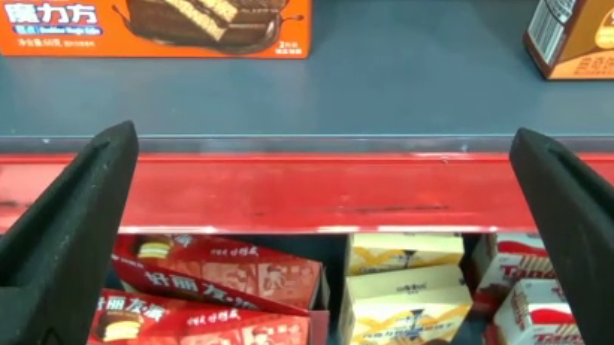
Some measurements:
The distance from the camera to the surface at x=88, y=233 is 89mm.
In this image, the depth of the surface at x=275, y=132 is roughly 251mm.
Between the surface at x=330, y=3 and the surface at x=88, y=233, the distance is 282mm.
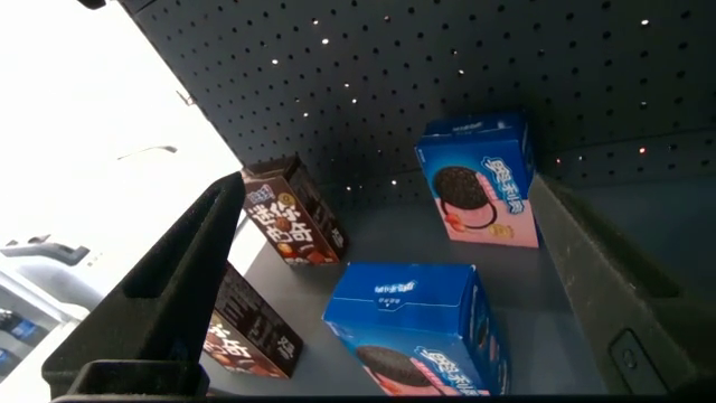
The distance from the camera to the blue boxes at x=476, y=178 is 344mm.
In this image, the depth of the surface at x=321, y=83 is roughly 427mm.
Between the surface at x=293, y=96 and the blue boxes at x=476, y=178, the distance is 247mm.
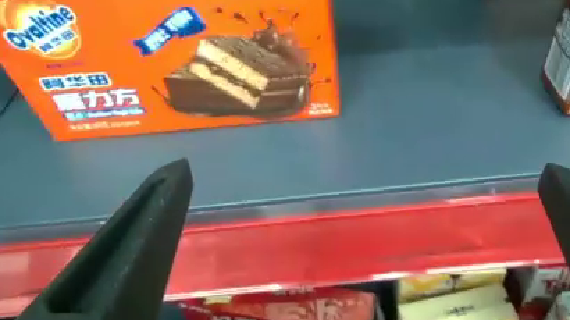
The distance from the camera to the orange box at x=159, y=36 is 272mm.
In this image, the depth of the surface at x=424, y=234 is roughly 231mm.
Between the orange box at x=159, y=36 and the surface at x=78, y=78, the distance is 61mm.
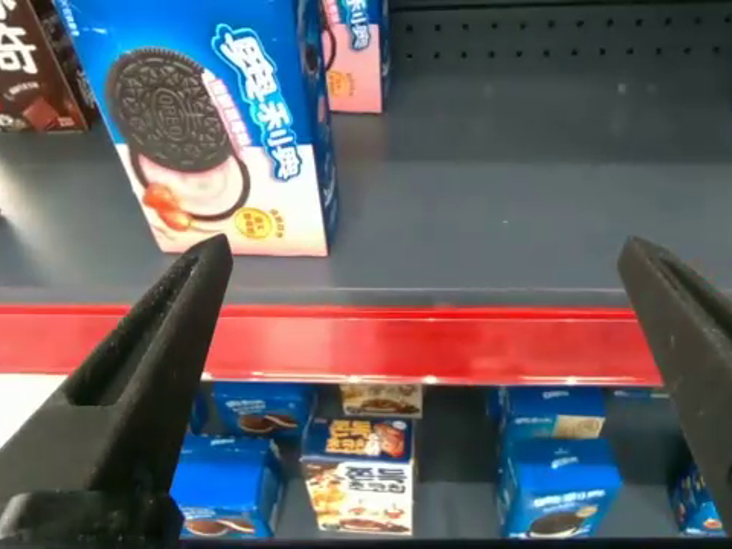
The distance from the camera to the surface at x=166, y=203 is 265mm.
In this image, the depth of the blue box at x=217, y=124 is roughly 228mm.
Between the surface at x=627, y=359 and the blue box at x=217, y=124, the distance is 231mm.
